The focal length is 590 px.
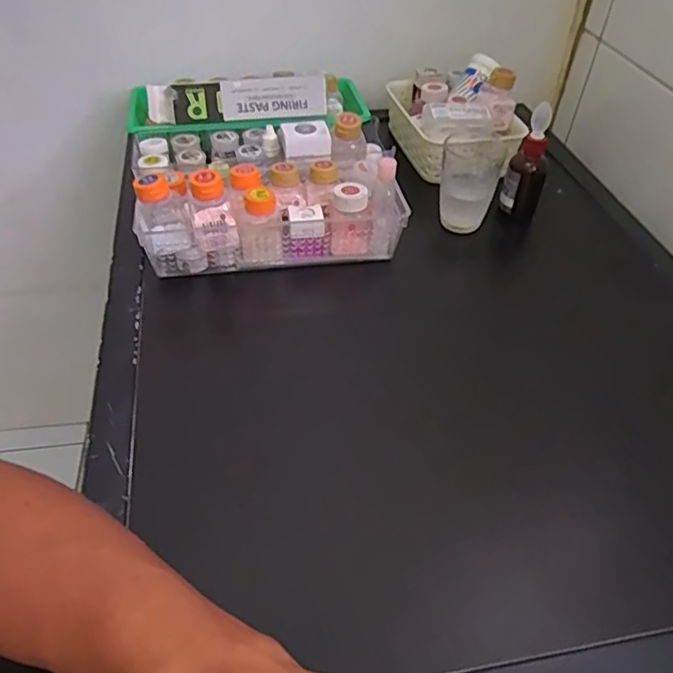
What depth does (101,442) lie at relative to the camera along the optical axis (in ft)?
1.44

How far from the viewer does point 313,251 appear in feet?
1.95

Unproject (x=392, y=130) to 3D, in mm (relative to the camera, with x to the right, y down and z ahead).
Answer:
(76, -279, 803)

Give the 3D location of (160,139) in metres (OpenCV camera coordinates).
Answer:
(-0.188, -0.211, 0.635)

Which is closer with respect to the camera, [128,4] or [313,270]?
[128,4]

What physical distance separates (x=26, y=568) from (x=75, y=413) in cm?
94.8

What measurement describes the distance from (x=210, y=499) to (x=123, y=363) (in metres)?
0.36

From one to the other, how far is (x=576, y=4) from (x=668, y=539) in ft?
2.39

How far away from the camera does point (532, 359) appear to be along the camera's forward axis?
0.75 meters

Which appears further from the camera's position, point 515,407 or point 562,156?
point 515,407

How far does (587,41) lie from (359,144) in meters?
0.43

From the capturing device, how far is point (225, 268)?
1.954 feet

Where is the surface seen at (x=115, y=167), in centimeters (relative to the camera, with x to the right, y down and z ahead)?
(-30.9, -23.5, 82.7)

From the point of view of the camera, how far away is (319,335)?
0.69 meters

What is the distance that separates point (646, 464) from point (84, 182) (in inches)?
33.73

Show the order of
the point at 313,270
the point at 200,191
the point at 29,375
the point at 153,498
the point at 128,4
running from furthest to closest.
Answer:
the point at 29,375
the point at 153,498
the point at 313,270
the point at 200,191
the point at 128,4

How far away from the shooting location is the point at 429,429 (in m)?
0.79

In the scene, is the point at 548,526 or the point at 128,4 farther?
the point at 548,526

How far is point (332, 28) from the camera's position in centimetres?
72.2

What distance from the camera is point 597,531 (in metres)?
0.79

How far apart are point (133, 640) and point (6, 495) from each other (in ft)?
0.37

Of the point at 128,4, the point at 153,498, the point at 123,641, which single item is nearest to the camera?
the point at 123,641

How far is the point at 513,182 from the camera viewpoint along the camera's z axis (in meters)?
0.65
